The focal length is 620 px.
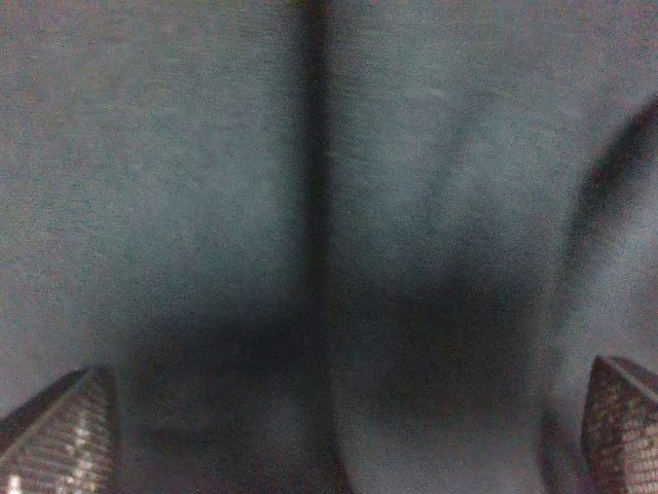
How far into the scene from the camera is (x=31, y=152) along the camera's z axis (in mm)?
113

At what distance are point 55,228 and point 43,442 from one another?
4.4cm

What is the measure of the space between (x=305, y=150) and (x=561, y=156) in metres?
0.051

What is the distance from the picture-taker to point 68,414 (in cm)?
9.9

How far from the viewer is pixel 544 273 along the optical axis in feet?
0.438

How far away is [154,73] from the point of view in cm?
11.0

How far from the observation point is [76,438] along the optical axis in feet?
0.330

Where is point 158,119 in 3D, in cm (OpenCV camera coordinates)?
(-3.1, -2.3, 11.4)

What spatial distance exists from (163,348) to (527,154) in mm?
83

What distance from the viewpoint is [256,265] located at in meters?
0.126

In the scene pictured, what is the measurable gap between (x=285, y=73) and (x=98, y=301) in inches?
2.31

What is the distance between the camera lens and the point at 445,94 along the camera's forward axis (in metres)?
0.116

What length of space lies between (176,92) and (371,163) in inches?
1.48

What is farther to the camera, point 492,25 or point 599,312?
point 599,312

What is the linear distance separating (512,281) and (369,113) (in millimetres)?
47

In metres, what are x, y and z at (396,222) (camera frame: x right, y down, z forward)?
(0.013, -0.005, 0.124)

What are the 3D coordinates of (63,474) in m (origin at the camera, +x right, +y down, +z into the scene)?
(-0.041, 0.034, 0.096)

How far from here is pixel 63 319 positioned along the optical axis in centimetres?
12.7

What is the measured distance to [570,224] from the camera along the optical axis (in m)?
0.132
